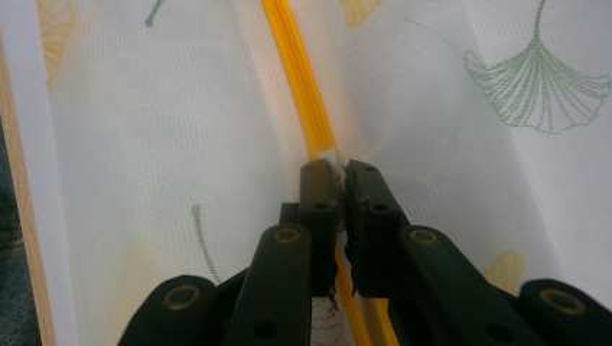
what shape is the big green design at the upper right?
a fan-shaped leaf
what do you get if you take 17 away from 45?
28
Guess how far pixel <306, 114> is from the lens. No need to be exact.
11 cm
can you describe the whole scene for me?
a black gripper is reaching in from the bottom, with its fingers around a yellow-orange zip. the zip runs down a pale, mesh-like fabric decorated with green and yellow stitched leaf patterns. there's a light wooden-looking edge and some dark bluish material on the far left.
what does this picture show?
a black robotic gripper at a yellow-orange zip on white fabric with leaf designs.
